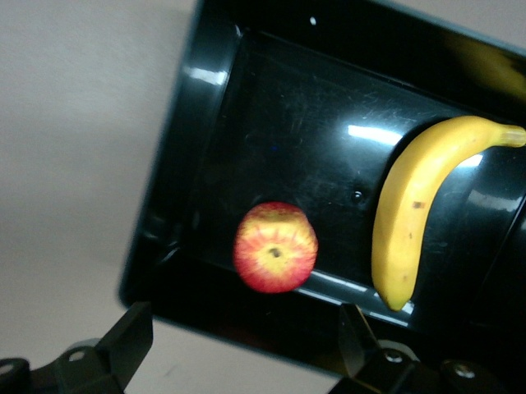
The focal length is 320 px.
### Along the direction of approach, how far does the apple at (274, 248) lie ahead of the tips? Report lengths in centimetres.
8.1 cm

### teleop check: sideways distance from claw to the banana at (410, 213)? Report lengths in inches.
right by 5.1 in

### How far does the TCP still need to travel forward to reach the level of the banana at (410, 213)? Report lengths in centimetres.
10.3 cm

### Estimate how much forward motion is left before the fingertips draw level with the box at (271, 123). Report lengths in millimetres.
139 mm

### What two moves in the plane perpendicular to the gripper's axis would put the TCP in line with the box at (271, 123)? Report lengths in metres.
right by 0.016 m, up by 0.121 m

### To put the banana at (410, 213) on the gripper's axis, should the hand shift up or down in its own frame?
up

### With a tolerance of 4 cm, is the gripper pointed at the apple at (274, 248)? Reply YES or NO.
YES

